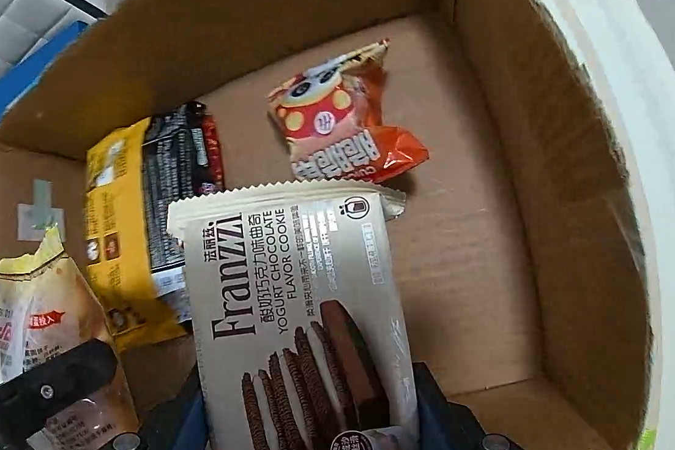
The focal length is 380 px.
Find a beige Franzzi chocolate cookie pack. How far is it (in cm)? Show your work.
Pixel: (304, 359)
Edges: (200, 375), (408, 347)
Size in the image = √((408 - 200)² + (375 - 347)²) = 210 px
Actual size ≈ 5.7 cm
Distance from the camera = focal length × actual size / size in the image = 380 × 5.7 / 210 = 10.3 cm
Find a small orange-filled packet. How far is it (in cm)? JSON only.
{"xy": [328, 111], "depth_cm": 16.9}
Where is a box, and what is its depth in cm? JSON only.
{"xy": [521, 288], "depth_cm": 18.8}
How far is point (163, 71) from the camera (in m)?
0.21
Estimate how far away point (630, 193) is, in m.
0.08
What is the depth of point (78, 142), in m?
0.25
